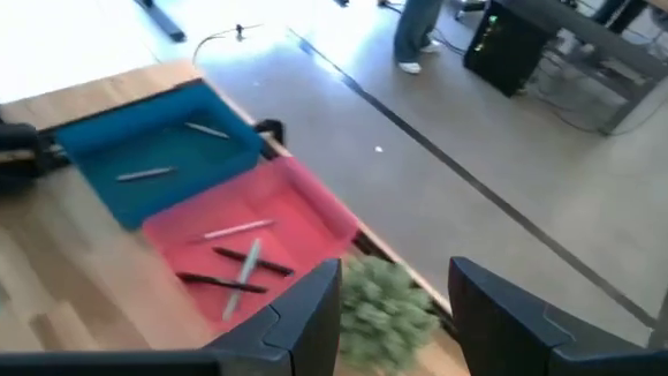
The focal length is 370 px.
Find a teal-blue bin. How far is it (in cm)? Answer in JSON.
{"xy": [136, 138], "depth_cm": 65.4}
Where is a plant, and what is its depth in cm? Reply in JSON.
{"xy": [387, 321], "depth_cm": 42.5}
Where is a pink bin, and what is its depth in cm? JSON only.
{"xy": [278, 194], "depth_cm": 66.6}
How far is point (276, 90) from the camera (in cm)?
219.8
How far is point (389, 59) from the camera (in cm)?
269.2
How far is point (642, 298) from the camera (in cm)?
189.3
